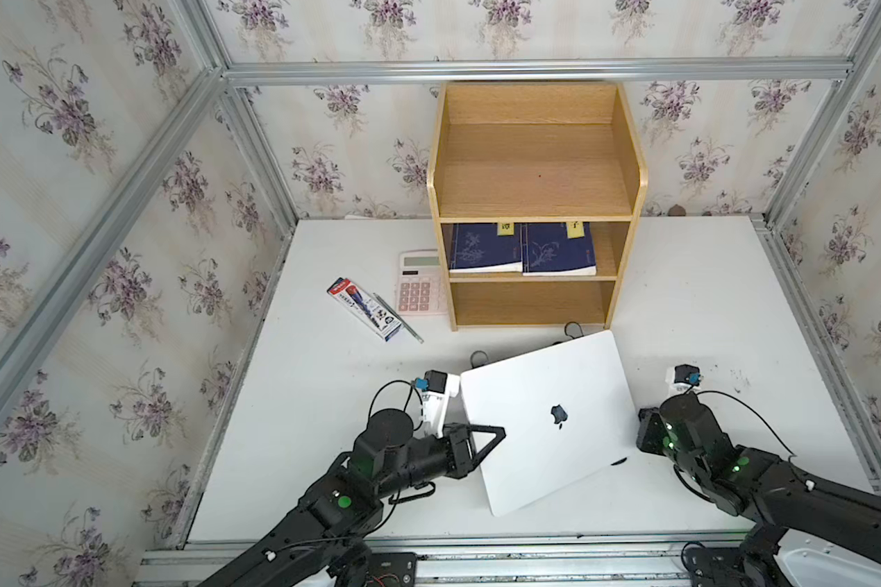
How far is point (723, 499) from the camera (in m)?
0.63
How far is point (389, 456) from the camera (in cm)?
60.6
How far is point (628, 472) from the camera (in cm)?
85.3
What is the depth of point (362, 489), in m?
0.61
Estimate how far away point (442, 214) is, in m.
0.78
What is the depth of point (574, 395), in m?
0.85
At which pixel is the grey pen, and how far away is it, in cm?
(378, 298), 107.5 cm
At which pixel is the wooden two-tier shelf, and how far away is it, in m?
(536, 198), 0.802 m
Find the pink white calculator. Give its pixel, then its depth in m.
(420, 283), 1.081 m
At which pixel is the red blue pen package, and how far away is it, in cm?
(375, 317), 103.0 cm
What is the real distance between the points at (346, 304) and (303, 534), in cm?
55.0
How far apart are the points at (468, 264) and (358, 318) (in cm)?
29.4
